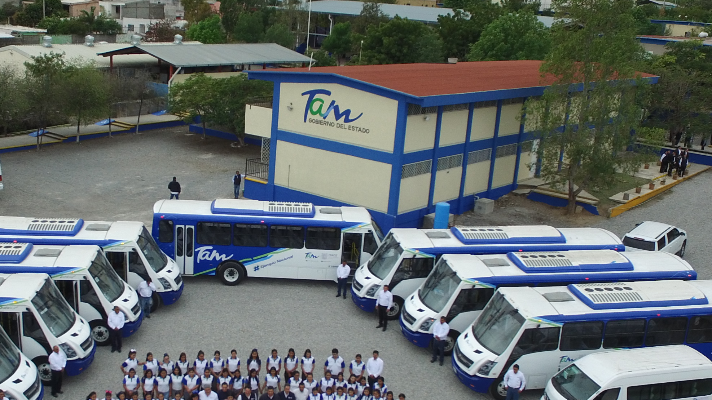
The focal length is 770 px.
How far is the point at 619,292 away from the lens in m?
16.5

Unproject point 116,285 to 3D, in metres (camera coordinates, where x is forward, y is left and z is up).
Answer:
(16.90, 5.41, -1.92)

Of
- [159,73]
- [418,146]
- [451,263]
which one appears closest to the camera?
[451,263]

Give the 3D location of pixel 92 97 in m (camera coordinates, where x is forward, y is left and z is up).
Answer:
(35.63, 12.51, 4.88)

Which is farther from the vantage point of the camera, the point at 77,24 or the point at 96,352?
the point at 77,24

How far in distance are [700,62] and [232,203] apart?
35008 millimetres

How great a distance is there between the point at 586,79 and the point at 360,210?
11192mm

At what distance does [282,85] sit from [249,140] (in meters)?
11.4

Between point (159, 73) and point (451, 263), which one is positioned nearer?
point (451, 263)

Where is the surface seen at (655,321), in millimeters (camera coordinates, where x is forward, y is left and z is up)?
(16115, -5852, -2435)

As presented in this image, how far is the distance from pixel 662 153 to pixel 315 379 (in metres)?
28.5

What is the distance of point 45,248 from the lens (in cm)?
1688

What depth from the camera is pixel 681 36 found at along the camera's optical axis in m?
64.1

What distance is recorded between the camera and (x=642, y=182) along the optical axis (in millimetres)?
33368

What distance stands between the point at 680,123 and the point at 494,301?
29637 millimetres

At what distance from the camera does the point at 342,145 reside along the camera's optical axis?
26650mm

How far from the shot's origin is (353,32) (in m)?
64.5

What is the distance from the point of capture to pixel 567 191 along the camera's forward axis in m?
31.3

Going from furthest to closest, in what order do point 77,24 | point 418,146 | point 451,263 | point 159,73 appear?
point 77,24
point 159,73
point 418,146
point 451,263

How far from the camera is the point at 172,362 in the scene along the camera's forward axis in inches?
612

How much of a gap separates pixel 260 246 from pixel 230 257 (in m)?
0.86

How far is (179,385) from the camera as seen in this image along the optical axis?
13.6 metres

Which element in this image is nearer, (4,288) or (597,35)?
(4,288)
